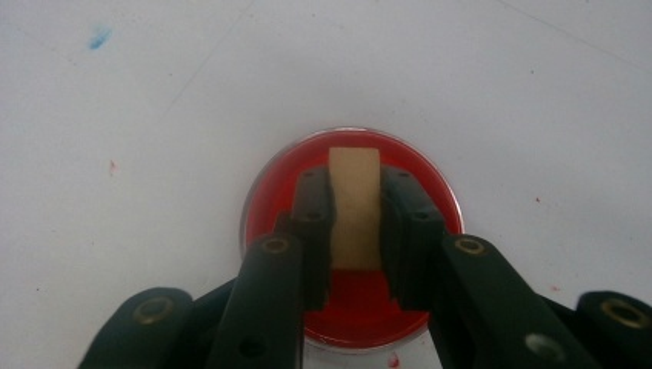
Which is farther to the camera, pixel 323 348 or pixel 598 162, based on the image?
pixel 598 162

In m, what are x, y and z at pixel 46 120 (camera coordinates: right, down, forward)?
(-0.113, -0.026, 0.135)

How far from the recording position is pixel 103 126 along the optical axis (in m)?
0.14

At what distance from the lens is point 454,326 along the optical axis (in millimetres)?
67

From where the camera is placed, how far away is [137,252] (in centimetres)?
12.4

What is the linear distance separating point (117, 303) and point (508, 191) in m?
0.16

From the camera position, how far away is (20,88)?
5.41 inches

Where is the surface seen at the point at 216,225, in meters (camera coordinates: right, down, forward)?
(-0.042, 0.015, 0.128)

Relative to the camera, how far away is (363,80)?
0.15 meters

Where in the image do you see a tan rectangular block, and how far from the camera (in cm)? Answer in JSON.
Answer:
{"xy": [354, 208], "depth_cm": 9.4}

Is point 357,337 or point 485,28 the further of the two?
point 485,28

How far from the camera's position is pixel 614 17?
0.540 feet

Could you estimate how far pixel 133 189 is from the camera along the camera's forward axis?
0.425ft

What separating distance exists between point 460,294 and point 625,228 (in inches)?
4.99

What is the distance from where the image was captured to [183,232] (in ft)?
0.42

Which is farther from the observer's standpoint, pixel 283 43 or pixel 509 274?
pixel 283 43

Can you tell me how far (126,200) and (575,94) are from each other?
0.656ft

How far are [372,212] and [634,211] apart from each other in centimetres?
12.7
